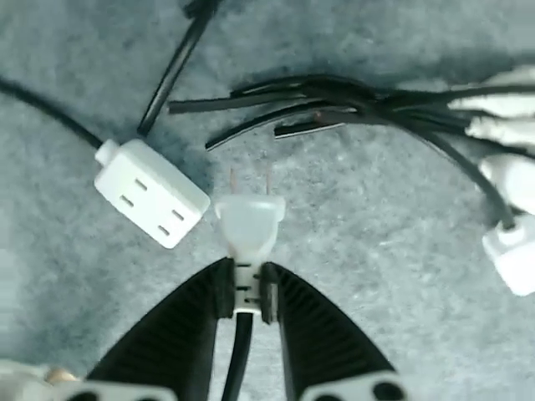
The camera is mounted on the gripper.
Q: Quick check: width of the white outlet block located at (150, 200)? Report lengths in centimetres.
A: 3.3 centimetres
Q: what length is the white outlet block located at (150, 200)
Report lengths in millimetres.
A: 57 millimetres
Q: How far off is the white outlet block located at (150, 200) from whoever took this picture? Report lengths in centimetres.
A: 17.9 centimetres
